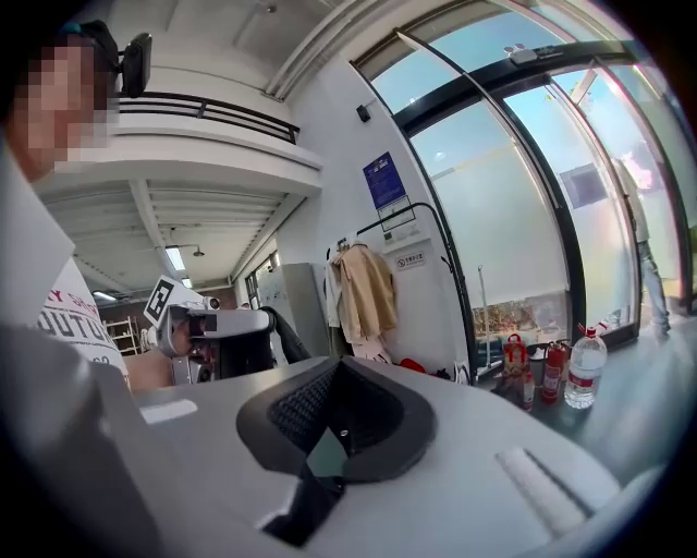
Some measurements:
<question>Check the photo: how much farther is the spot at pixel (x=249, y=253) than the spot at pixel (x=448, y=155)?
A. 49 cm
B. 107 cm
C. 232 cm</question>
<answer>C. 232 cm</answer>
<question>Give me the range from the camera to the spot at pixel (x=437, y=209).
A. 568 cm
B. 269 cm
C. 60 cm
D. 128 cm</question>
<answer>D. 128 cm</answer>
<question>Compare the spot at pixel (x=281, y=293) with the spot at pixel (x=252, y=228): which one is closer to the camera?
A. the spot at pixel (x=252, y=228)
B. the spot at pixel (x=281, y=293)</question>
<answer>B. the spot at pixel (x=281, y=293)</answer>
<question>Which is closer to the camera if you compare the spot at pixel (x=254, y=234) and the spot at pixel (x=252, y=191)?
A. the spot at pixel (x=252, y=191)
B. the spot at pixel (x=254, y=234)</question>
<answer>A. the spot at pixel (x=252, y=191)</answer>
